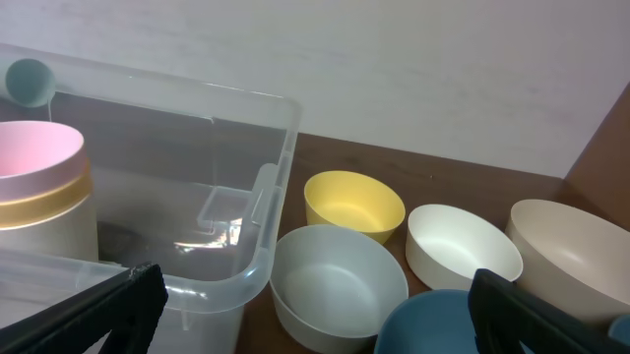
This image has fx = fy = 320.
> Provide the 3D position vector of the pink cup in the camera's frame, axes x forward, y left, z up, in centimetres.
(21.9, 18.6, 2.0)
